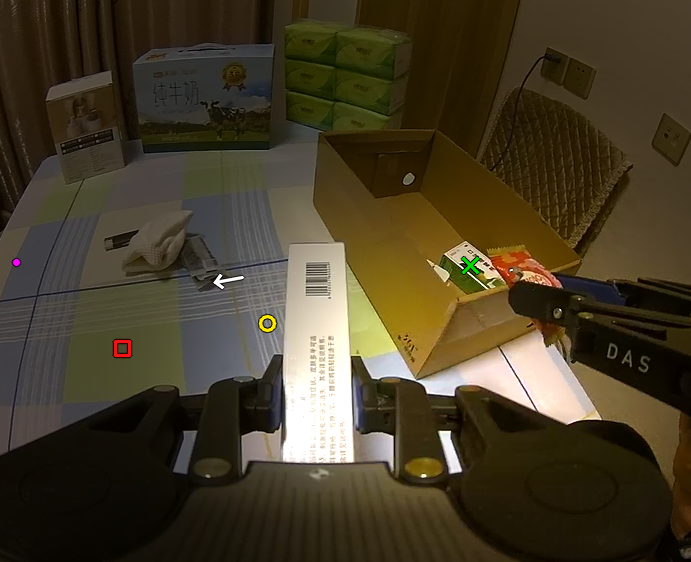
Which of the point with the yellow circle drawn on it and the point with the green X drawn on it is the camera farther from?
the point with the green X drawn on it
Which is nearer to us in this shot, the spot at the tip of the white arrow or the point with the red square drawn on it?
the point with the red square drawn on it
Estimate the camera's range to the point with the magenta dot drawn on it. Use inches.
15.7 inches
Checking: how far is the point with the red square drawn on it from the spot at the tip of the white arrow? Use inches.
5.9 inches
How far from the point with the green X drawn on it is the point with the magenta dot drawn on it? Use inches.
27.5 inches
